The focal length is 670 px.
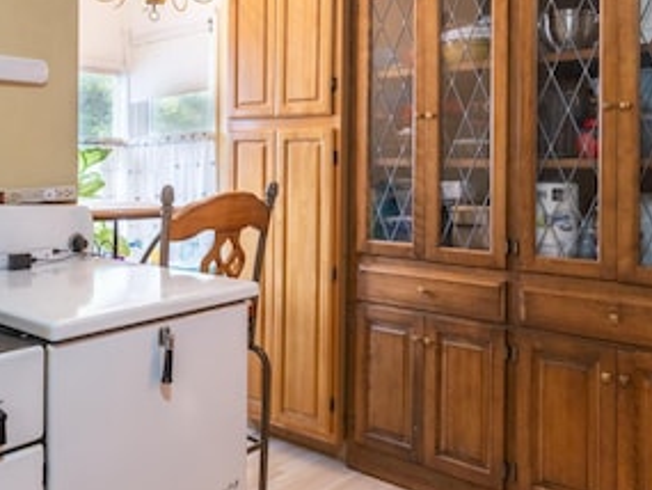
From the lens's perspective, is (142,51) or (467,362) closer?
(467,362)

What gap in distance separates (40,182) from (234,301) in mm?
705

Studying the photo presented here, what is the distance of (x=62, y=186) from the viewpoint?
179cm

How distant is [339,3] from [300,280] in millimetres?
1194

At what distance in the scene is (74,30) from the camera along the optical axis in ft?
5.77

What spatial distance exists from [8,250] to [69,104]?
45 cm

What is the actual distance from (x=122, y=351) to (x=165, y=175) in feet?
11.0

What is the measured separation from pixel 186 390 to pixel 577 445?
1.53 metres

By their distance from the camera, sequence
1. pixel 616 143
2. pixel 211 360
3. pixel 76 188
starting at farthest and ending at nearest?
pixel 616 143 > pixel 76 188 > pixel 211 360

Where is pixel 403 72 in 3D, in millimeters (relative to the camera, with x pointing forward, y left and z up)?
(2671, -300, 696)

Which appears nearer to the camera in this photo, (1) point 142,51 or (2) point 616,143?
(2) point 616,143

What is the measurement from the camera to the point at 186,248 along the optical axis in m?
4.15

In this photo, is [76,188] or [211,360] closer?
[211,360]

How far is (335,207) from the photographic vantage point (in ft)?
9.39

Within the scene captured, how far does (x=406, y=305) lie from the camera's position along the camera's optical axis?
2.70 meters

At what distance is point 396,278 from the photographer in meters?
2.71

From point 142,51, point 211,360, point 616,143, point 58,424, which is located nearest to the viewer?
point 58,424

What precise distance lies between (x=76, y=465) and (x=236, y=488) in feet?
1.46

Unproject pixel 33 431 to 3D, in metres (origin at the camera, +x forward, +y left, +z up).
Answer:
(1.10, 0.48, -0.30)

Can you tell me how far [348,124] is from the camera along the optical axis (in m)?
2.85

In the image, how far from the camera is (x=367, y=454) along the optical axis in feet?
9.48

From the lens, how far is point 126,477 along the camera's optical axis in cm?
126

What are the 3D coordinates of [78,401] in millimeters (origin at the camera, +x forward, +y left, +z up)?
(1155, 429, -265)
